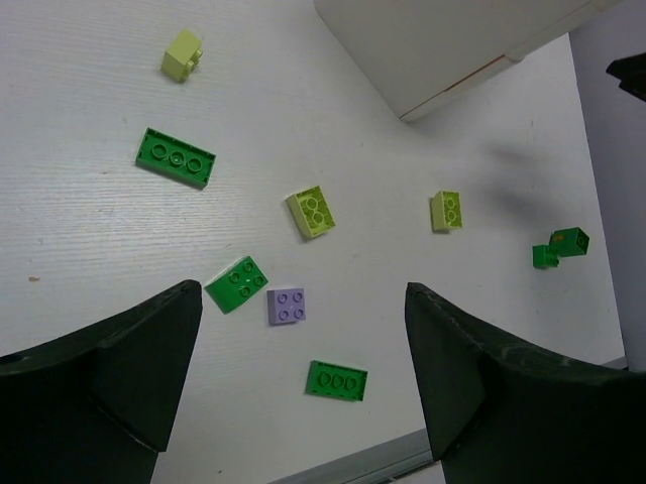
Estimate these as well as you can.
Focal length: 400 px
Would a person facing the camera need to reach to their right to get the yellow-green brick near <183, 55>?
yes
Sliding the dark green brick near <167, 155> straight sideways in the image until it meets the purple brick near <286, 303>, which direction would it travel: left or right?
right
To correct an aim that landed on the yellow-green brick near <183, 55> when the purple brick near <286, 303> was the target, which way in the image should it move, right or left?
right
